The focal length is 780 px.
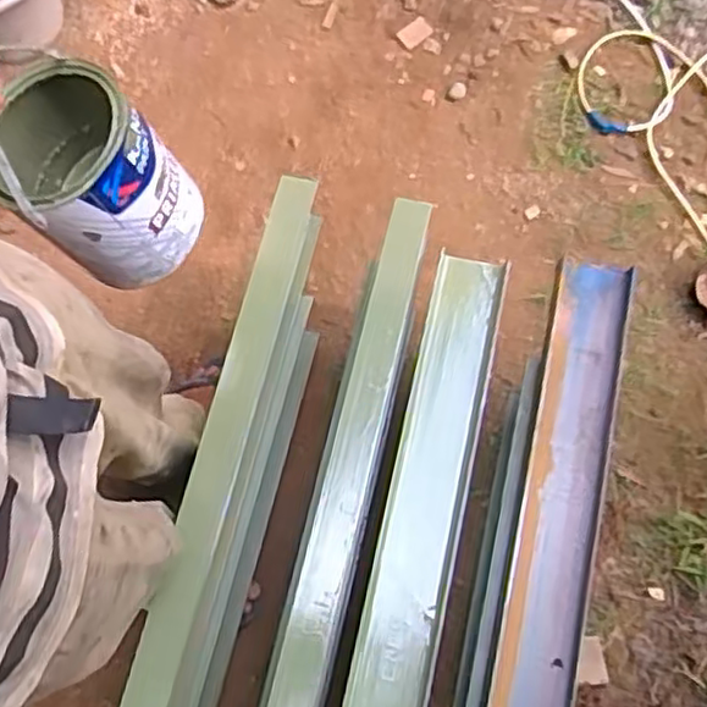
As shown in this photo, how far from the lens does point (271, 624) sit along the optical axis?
1.21 metres

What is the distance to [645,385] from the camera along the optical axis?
1385 mm

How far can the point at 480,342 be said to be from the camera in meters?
1.13

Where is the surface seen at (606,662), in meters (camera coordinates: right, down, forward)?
(0.386, 0.477, 1.197)

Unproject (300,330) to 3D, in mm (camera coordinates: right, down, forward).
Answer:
(-80, -32, 1163)

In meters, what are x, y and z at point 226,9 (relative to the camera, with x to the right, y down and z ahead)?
(-0.267, -0.708, 1.653)

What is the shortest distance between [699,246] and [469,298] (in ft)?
1.90

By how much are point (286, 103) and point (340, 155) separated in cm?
16.6

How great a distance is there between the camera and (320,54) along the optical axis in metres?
1.63

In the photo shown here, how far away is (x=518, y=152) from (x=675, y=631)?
90.1cm

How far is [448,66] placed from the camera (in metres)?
1.62

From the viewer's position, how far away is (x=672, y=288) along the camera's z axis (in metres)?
1.45

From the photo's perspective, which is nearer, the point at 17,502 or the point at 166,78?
the point at 17,502

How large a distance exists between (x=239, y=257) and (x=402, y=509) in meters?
0.62

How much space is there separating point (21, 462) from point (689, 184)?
55.49 inches

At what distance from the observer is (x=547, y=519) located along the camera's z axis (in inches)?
40.04

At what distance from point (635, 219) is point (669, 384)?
32.0 cm

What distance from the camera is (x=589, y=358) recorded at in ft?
3.59

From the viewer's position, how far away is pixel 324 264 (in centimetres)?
143.3
